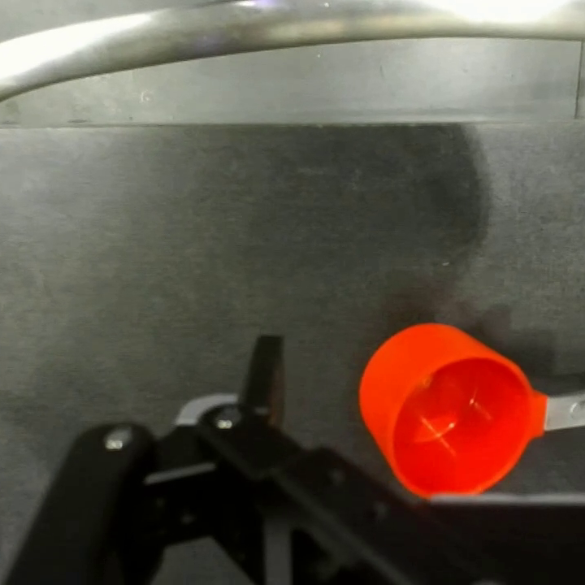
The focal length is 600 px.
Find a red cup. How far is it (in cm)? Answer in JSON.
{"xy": [452, 407], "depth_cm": 22.7}
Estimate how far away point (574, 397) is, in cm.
20.6
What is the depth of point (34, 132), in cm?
20.7
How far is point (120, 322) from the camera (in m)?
0.227
